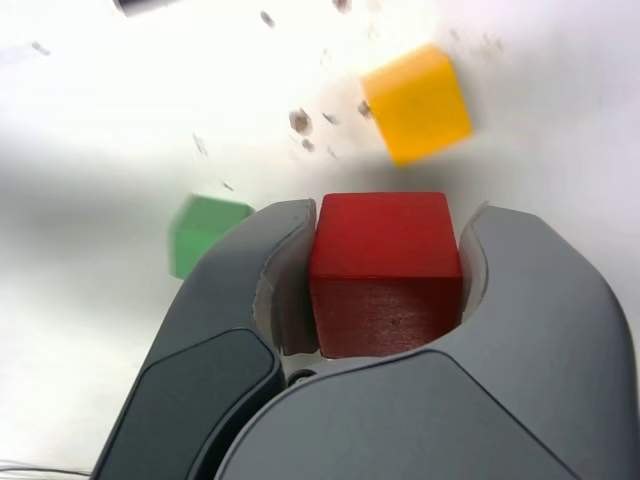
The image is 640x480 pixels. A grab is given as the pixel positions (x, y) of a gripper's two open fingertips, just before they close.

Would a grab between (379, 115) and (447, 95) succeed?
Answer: No

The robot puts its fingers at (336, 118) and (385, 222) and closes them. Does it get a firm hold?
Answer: No

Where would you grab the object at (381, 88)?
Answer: [[356, 126], [469, 74]]

